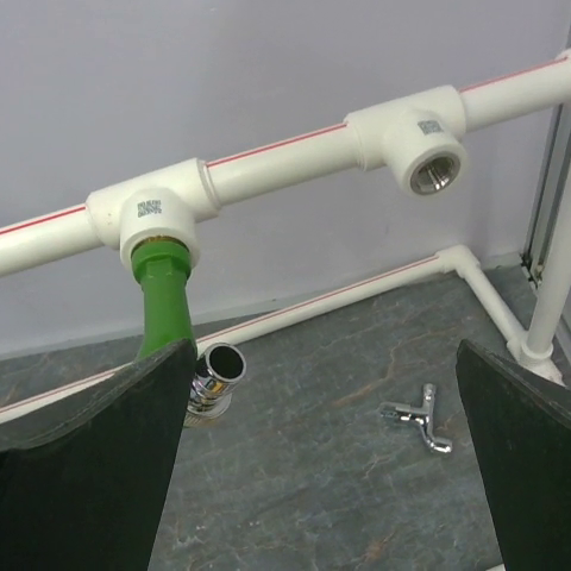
In the image, the sideways direction toward the tiny silvery faucet @ (424, 419) for the gripper is right.
Carrying the green faucet @ (164, 302) to the tiny silvery faucet @ (424, 419) means a horizontal move to the right in the frame.
Along the camera's depth axis, the green faucet @ (164, 302) relative to the tiny silvery faucet @ (424, 419) is closer.
The vertical direction in the picture that takes the green faucet @ (164, 302) to the tiny silvery faucet @ (424, 419) is down.
